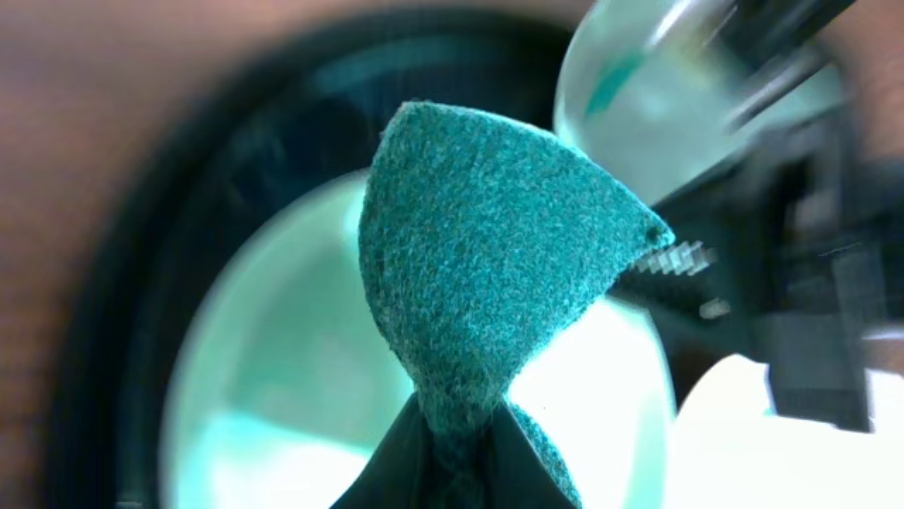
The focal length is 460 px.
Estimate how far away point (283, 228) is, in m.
0.172
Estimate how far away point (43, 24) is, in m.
0.166
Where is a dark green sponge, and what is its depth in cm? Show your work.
Pixel: (506, 231)
Opposite edges: (379, 326), (563, 147)
Apparent span = √((563 - 379)² + (326 - 147)²) = 257 px
Physical span ≈ 4.8 cm
Distance from the camera = focal length · physical span / apparent span = 460 · 4.8 / 257 = 8.6 cm
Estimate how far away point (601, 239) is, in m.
0.086
